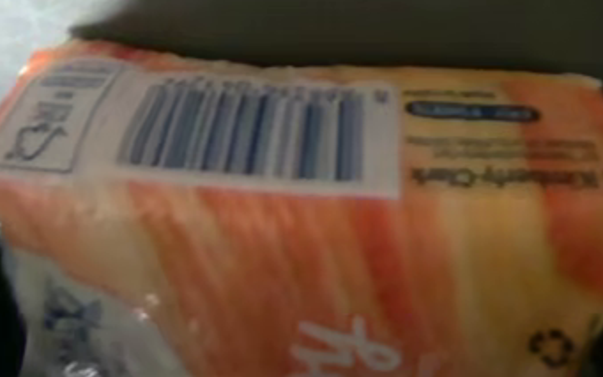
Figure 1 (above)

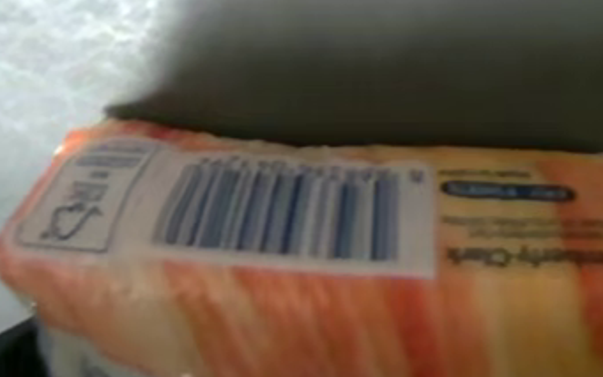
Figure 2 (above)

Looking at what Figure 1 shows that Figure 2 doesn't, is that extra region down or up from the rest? Down
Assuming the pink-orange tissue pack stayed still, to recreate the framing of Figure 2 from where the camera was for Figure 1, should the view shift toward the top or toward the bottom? Toward the top
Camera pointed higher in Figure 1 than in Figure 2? No
